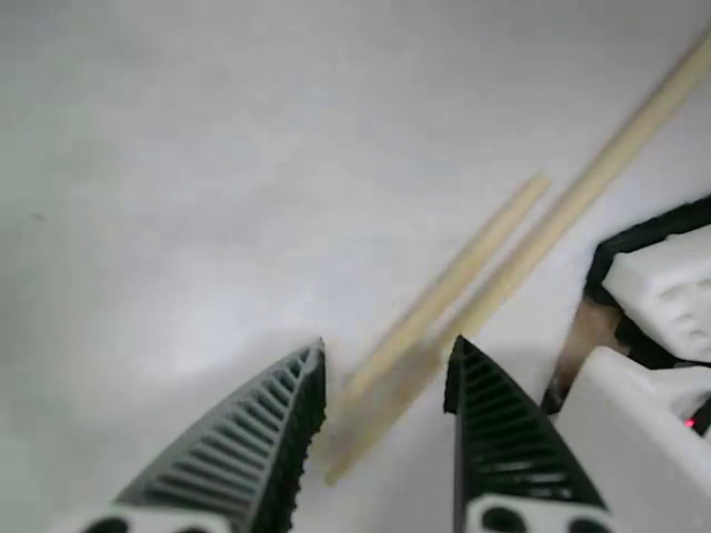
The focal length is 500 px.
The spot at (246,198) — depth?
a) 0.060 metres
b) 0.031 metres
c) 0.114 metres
c
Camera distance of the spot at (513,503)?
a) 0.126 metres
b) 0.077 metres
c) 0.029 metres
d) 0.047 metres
b
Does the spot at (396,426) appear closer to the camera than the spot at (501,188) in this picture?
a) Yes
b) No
b
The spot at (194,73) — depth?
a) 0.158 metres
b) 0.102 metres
b
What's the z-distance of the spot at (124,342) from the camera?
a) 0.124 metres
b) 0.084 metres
a
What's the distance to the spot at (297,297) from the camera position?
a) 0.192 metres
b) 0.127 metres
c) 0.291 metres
b
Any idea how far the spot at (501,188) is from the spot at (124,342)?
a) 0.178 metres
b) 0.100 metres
b
